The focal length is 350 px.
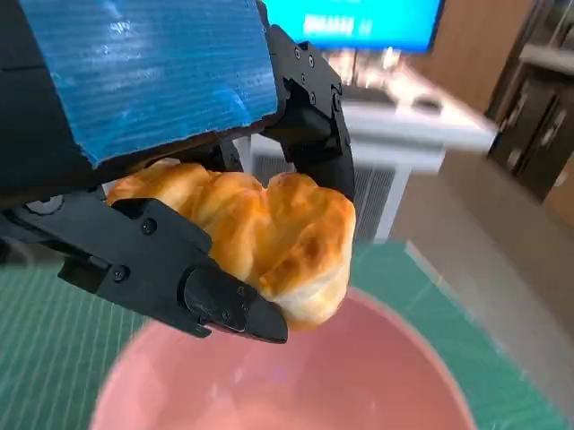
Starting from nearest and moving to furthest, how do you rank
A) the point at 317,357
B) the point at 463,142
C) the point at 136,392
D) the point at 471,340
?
the point at 136,392 → the point at 317,357 → the point at 471,340 → the point at 463,142

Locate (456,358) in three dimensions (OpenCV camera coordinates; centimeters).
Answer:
(16.7, 13.9, 34.2)

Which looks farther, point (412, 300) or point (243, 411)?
point (412, 300)

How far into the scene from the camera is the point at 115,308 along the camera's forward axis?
1.125 feet

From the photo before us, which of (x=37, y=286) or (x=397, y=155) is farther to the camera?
(x=397, y=155)

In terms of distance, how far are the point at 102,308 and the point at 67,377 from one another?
0.244 feet

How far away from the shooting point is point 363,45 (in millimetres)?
957

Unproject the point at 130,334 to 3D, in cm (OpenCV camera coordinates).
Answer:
(-14.2, 10.8, 32.0)

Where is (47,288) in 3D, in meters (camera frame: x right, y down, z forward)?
(-0.242, 0.072, 0.353)

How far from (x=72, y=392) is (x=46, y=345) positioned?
0.06 metres

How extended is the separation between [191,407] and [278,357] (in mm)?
69

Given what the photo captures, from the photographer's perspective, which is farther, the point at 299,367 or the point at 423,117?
the point at 423,117

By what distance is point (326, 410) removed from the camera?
0.26 m

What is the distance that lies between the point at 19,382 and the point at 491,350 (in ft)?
1.40

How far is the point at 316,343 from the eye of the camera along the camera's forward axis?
0.860ft

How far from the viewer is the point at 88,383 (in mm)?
275

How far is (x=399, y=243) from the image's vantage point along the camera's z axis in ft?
1.64

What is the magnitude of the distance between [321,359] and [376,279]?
190 mm

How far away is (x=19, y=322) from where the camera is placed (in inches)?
12.35

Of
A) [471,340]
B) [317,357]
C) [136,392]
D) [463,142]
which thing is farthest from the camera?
[463,142]

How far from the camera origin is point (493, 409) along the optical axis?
30.0 cm

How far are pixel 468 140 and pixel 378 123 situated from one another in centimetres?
24.1

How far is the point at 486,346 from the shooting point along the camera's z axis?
36.0 cm
